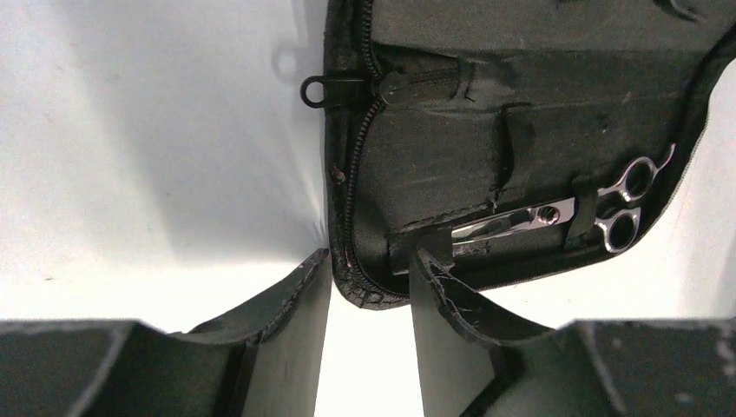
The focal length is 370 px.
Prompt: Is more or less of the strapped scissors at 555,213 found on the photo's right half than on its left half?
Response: more

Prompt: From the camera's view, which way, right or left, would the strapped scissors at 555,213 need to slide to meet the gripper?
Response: left

